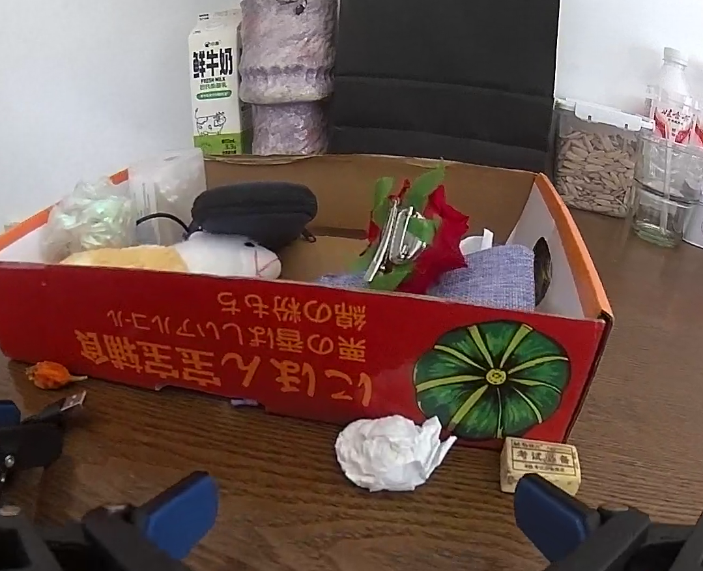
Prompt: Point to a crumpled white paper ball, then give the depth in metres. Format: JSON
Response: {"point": [391, 453], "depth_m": 0.172}

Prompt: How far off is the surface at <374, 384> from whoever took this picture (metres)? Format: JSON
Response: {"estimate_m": 0.188}

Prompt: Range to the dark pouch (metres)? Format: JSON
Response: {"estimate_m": 0.275}

